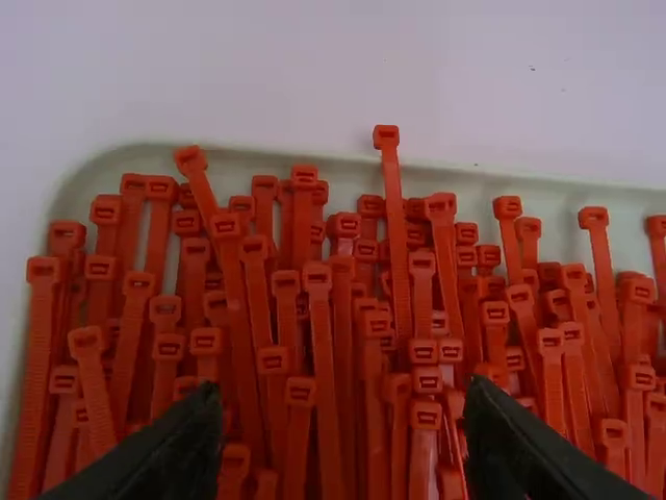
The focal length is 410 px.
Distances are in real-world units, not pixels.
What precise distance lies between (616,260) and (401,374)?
0.107 m

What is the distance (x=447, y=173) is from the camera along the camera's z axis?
0.156 m

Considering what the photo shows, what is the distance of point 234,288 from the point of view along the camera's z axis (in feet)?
0.422

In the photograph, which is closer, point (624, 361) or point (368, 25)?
point (624, 361)

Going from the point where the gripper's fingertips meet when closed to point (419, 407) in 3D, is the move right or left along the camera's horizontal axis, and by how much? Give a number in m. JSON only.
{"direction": "right", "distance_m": 0.023}

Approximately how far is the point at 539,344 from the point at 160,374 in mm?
119

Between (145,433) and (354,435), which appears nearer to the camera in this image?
(145,433)

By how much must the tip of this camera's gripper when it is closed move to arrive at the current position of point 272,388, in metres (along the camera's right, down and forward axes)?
(-0.021, 0.006, 0.027)

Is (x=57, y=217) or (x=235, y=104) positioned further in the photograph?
(x=235, y=104)

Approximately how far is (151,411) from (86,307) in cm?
4.0

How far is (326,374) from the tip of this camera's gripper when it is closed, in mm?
31

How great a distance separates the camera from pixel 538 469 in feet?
0.198

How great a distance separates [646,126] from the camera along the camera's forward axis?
19.1cm

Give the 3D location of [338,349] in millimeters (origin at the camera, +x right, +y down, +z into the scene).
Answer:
(-1, 30, 129)

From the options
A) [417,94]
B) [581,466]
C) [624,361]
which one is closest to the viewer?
[581,466]

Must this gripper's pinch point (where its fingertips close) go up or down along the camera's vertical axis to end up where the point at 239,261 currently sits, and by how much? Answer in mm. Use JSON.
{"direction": "up", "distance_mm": 32}

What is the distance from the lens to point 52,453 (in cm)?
11.6

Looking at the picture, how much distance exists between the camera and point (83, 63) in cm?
15.5

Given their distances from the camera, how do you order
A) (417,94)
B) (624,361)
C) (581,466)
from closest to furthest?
(581,466) → (624,361) → (417,94)

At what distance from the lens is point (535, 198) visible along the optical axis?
0.164m

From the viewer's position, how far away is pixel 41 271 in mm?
121

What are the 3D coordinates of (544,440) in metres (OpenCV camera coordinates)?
(0.032, 0.030, 0.064)

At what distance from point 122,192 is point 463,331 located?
12.6 centimetres

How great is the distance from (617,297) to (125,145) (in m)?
0.186

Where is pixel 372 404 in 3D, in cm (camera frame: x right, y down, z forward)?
(0.9, 4.6, 12.5)

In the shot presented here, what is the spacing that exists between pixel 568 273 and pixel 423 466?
0.085 m

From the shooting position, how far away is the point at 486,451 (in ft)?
0.268
